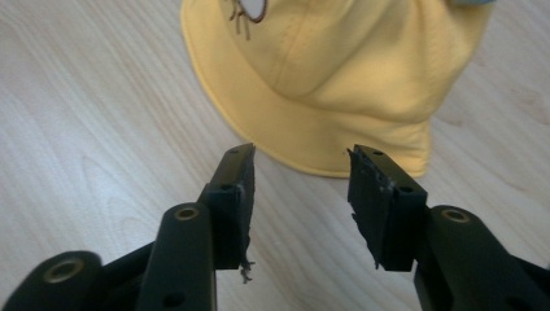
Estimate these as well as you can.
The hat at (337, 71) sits 13.5 centimeters from the camera.
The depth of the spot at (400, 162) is 16.8 centimeters.
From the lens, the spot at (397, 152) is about 16.6 centimeters away.
